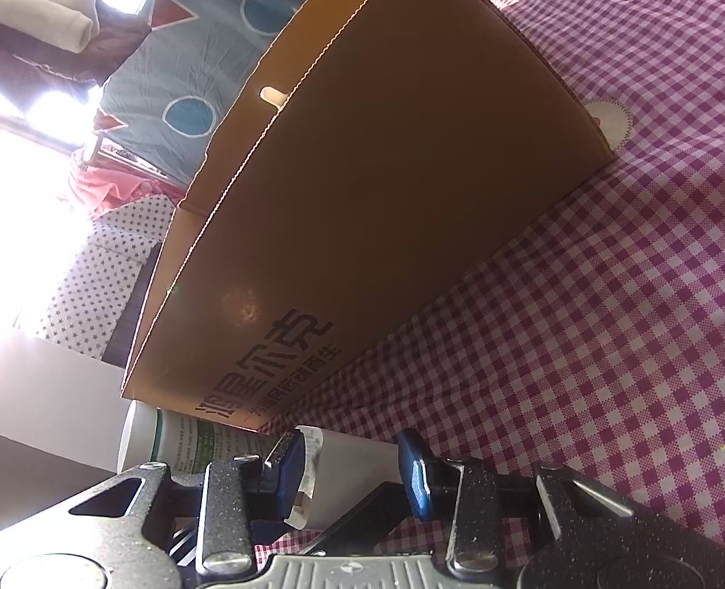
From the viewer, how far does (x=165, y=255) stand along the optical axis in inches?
13.22

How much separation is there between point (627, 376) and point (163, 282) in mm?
319

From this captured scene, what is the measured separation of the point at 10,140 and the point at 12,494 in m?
1.74

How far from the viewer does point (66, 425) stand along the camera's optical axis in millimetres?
778

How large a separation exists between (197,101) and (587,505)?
170.4 centimetres

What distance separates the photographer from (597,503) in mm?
68

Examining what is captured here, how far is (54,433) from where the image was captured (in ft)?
2.45

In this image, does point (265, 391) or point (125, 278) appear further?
point (125, 278)

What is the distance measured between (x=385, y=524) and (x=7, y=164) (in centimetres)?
241.7

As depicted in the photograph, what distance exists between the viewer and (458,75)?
11.4 cm

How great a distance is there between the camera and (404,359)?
19.9 centimetres

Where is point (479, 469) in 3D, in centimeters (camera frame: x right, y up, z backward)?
(2.6, -3.7, -8.5)

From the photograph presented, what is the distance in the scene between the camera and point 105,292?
105.9 cm

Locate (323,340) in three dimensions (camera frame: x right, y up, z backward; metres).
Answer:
(-0.020, -0.023, -0.215)

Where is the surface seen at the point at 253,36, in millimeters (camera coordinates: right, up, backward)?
(-365, 904, -1254)

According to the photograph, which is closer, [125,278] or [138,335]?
[138,335]

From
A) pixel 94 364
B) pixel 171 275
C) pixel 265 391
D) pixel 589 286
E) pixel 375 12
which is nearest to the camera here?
pixel 375 12

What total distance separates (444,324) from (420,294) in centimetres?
1.8

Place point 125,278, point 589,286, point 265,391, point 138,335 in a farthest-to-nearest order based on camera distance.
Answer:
point 125,278 > point 138,335 > point 265,391 > point 589,286

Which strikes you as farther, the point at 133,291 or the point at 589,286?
the point at 133,291

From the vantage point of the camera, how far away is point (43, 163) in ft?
5.42

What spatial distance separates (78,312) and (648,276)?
1.23 meters

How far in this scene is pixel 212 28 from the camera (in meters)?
1.21
